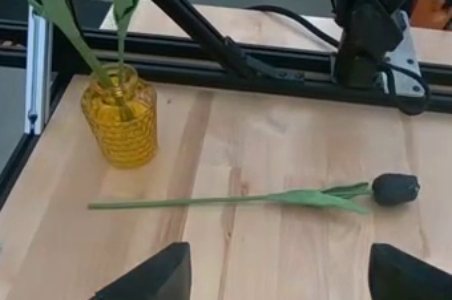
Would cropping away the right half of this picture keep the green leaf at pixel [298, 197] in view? No
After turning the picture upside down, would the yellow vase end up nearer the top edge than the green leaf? No
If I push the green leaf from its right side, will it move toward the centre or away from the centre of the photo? Toward the centre
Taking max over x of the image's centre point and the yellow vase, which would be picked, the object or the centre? The centre
